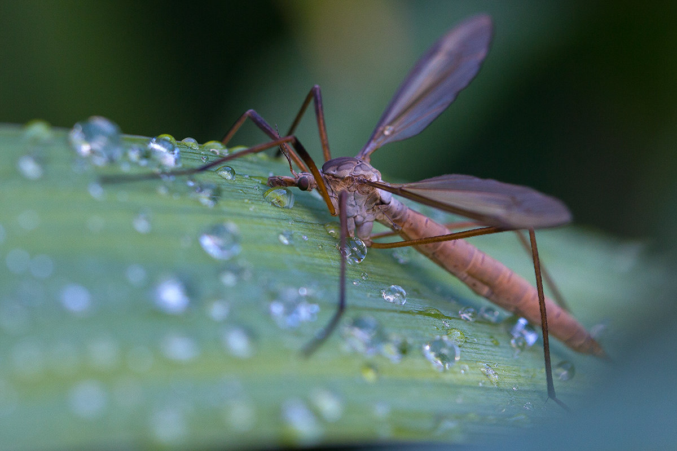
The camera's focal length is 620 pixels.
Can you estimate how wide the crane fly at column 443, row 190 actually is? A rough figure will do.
roughly 22 mm
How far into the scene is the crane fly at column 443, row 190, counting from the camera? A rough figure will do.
roughly 35 mm
